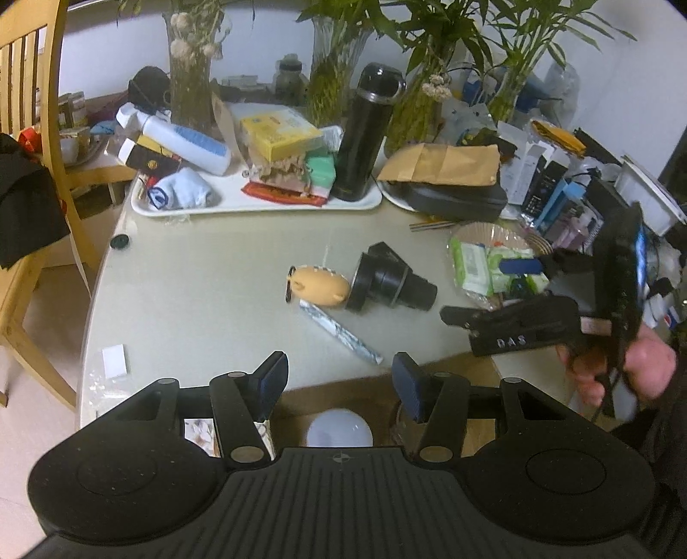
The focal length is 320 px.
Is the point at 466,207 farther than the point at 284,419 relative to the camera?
Yes

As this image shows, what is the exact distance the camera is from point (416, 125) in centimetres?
61.5

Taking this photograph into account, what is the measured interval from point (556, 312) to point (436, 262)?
31.0 centimetres

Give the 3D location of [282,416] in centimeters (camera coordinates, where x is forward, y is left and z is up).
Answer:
(27.0, 5.3, -11.7)

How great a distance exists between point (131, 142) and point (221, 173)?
0.17 metres

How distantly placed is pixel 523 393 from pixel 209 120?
1.995 ft

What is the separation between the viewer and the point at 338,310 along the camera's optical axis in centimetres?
39.5

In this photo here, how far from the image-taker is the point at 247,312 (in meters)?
0.36

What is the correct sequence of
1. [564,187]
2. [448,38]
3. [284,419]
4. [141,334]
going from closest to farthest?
[284,419] → [141,334] → [448,38] → [564,187]

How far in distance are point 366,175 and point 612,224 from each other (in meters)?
0.42

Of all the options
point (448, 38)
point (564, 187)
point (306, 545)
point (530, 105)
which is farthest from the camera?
point (530, 105)

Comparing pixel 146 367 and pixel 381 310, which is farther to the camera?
pixel 381 310

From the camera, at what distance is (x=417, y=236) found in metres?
0.53

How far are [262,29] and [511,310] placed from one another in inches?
40.50

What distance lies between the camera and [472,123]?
637 mm

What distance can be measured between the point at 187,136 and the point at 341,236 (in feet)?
1.01

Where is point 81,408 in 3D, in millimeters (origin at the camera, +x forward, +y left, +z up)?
(233, 272, -127)

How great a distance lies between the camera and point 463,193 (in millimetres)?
506

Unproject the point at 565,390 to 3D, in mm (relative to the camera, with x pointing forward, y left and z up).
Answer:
(383, -344, -158)

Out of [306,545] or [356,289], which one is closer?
[306,545]

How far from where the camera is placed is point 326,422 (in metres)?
0.24

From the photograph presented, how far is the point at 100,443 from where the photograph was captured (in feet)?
0.17

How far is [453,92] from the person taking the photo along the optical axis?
0.99 meters
